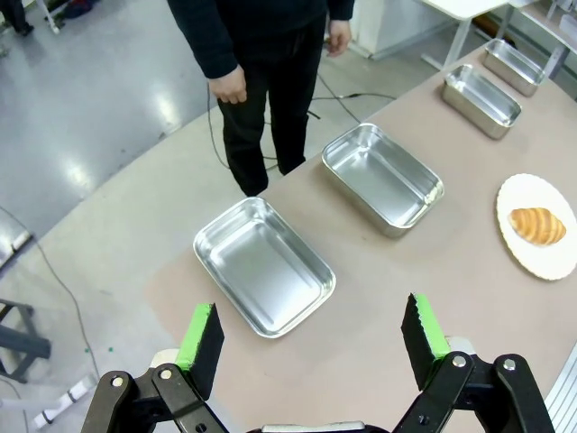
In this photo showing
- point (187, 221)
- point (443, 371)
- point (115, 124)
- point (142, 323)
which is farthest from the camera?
point (115, 124)

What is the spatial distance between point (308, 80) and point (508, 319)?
867 mm

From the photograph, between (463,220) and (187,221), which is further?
(187,221)

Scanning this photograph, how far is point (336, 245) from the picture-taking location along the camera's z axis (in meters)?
0.497

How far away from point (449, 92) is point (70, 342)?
1748 millimetres

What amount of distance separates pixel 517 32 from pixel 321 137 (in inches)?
121.08

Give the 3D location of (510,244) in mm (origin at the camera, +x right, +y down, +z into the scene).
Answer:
(384, 41, 476)

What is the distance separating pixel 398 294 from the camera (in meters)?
0.460

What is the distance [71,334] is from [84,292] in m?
0.219

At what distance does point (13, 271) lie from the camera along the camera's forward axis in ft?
4.550

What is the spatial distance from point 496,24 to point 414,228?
333.8 centimetres

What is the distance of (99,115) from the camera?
188.2 centimetres

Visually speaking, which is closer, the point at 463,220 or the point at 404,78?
the point at 463,220

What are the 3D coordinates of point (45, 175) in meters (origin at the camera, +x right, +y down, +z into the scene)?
(-1.558, -0.294, 1.678)

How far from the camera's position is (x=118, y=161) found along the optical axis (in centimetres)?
170.1

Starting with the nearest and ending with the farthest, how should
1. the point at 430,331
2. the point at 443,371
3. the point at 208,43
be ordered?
the point at 443,371 < the point at 430,331 < the point at 208,43

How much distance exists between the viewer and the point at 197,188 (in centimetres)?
160.0

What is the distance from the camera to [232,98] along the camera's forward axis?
74.2 cm

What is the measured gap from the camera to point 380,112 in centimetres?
62.1

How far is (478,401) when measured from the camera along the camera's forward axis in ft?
0.268

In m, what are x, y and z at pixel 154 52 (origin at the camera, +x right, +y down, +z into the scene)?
(-1.039, -1.307, 2.162)

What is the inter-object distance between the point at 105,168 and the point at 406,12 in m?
2.142

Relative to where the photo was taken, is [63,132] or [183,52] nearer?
[63,132]
